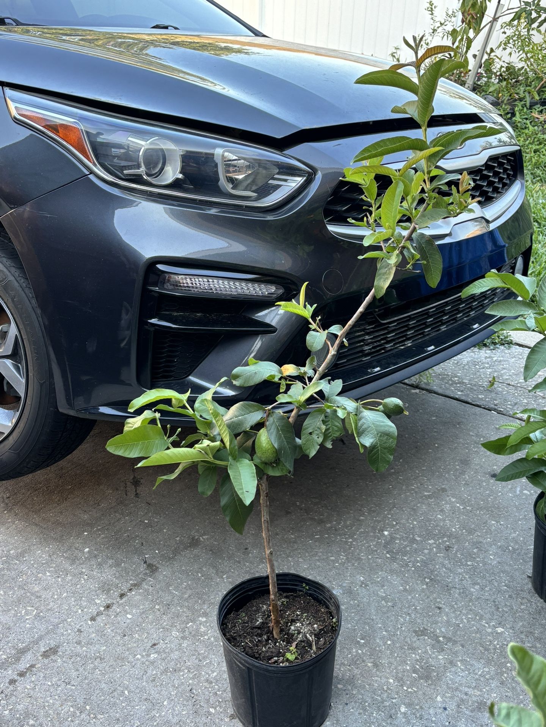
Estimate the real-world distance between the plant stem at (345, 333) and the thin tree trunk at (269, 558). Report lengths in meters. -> 0.47 m
